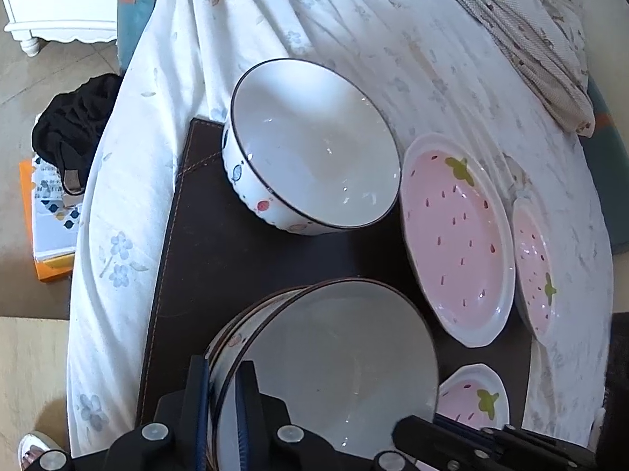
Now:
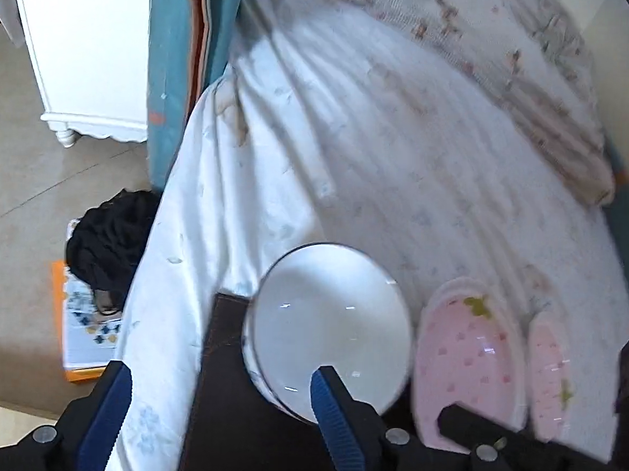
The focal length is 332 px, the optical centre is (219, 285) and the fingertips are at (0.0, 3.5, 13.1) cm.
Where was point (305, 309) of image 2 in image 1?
[283, 125]
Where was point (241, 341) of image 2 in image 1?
[219, 161]
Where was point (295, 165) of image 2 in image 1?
[268, 20]
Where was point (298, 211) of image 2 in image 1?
[271, 54]
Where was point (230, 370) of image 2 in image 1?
[209, 188]
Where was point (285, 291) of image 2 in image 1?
[263, 107]
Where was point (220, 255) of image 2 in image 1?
[195, 86]
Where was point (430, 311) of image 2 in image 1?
[411, 158]
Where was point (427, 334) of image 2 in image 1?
[410, 180]
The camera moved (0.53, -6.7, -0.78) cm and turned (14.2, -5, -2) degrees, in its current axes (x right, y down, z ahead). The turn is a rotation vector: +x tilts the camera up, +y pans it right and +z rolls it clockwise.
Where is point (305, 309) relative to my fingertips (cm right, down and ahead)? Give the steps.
Same point in image 1: (283, 125)
Lens distortion: too large to triangulate
Depth by eye ≈ 21.5 cm
Right of the camera = (x - centre x) * depth / focal length = (305 - 219) * 21.5 / 332 = 5.6 cm
Down from the camera = (y - centre y) * depth / focal length = (309 - 285) * 21.5 / 332 = 1.6 cm
From the fingertips = (right, down, depth) - fingertips = (5.6, 1.6, 21.5) - (0.0, 3.5, 13.1) = (5.6, -1.9, 8.4) cm
Between the fingers? no
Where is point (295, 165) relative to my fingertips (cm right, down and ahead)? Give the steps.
Same point in image 1: (268, 20)
Lens distortion: too large to triangulate
Depth by eye ≈ 28.1 cm
Right of the camera ≈ 6.8 cm
Down from the camera ≈ -11.0 cm
From the fingertips = (right, down, depth) - fingertips = (6.8, -11.0, 28.1) - (0.0, 3.5, 13.1) = (6.8, -14.5, 15.0) cm
Between the fingers? no
